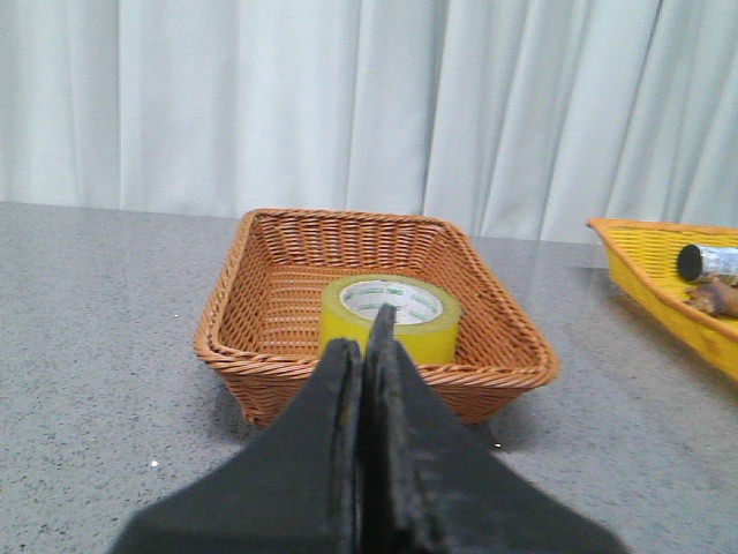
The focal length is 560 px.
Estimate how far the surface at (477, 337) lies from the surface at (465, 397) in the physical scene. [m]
~0.112 metres
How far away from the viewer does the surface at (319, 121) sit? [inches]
~30.8 inches
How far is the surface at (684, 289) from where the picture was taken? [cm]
~69.6 centimetres
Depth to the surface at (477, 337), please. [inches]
~18.7 inches
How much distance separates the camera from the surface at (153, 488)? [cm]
~32.6 centimetres
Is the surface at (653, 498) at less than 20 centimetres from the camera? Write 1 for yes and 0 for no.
0
